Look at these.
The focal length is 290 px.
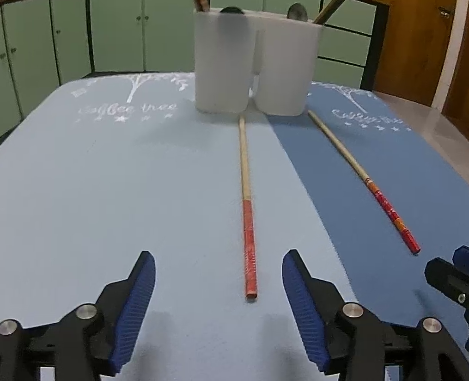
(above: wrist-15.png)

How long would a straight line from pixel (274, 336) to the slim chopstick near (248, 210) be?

Approx. 92 millimeters

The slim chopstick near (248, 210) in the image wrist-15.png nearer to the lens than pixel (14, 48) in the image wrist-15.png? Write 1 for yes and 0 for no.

1

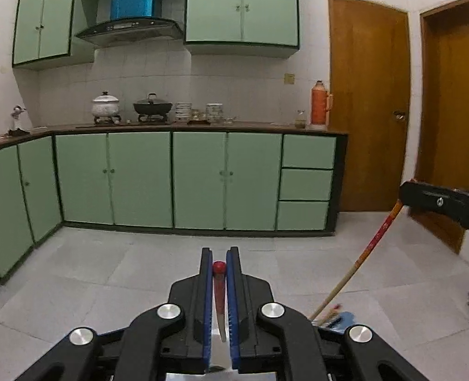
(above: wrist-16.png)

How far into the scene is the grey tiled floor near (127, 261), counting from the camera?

Approx. 1644 millimeters

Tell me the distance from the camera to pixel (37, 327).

Approx. 970 millimeters

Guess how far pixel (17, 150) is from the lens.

Approx. 1372 millimeters

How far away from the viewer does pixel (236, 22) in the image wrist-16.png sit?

Approx. 1682 millimeters

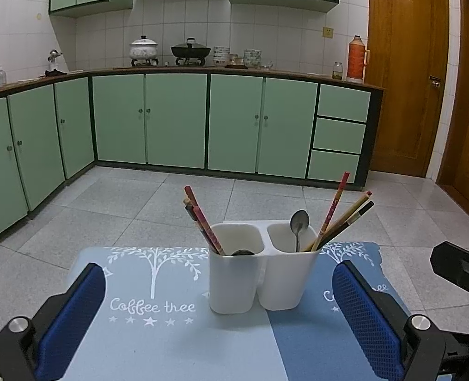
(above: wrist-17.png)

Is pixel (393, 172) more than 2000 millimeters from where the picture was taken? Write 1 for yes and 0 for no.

1

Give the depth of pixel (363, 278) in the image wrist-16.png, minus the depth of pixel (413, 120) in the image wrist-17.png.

-689 millimeters

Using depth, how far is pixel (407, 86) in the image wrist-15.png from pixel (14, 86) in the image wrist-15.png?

Approx. 3071 millimeters

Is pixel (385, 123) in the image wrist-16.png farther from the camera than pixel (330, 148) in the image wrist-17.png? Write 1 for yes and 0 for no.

1

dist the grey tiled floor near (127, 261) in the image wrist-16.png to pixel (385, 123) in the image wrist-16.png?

Approx. 2458 millimeters

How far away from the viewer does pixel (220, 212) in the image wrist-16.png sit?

Approx. 1985 millimeters

